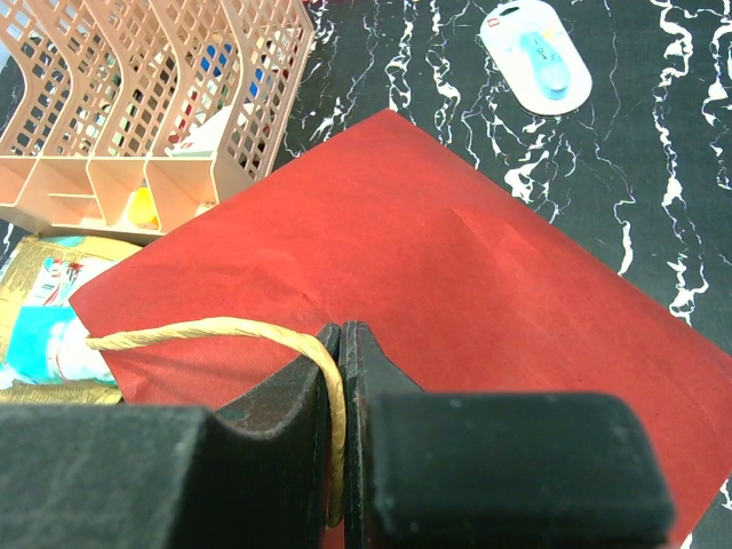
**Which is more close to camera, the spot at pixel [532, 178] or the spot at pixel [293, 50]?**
The spot at pixel [532, 178]

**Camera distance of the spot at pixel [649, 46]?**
434 millimetres

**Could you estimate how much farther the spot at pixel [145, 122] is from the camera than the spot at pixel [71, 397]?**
121 millimetres

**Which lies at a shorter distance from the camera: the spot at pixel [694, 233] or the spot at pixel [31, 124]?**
The spot at pixel [694, 233]

